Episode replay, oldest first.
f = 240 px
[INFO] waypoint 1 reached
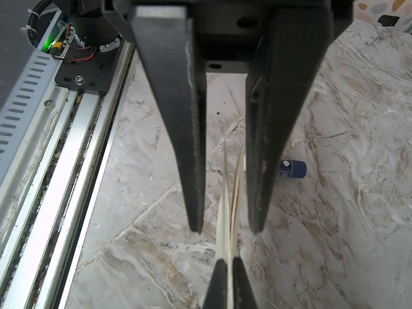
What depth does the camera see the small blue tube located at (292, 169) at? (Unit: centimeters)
34.9
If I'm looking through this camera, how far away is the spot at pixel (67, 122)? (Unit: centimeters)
35.2
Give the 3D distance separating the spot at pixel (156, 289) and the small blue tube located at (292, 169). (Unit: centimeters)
23.2
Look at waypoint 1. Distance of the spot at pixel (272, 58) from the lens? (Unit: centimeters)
7.5
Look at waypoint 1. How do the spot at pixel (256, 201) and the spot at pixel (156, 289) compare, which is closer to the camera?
spot at pixel (256, 201)
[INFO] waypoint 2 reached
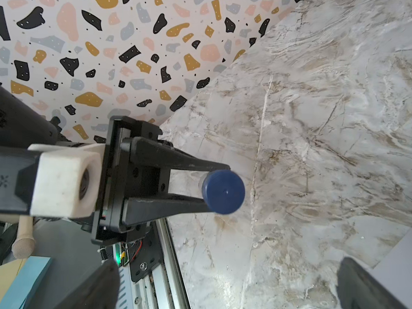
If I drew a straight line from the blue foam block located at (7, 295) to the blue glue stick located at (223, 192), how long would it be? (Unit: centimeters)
75.8
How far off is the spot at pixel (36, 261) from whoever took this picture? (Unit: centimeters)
66.4
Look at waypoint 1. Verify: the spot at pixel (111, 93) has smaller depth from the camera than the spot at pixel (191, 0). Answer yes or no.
No.
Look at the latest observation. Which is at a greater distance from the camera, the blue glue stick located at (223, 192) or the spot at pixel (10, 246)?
spot at pixel (10, 246)
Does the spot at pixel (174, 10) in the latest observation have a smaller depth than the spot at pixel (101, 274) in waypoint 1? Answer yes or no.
No.
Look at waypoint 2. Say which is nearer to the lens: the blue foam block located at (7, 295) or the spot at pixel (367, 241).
spot at pixel (367, 241)
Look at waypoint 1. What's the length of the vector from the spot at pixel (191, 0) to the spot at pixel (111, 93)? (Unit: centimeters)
33.5
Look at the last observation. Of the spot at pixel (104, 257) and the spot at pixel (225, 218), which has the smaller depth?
spot at pixel (225, 218)
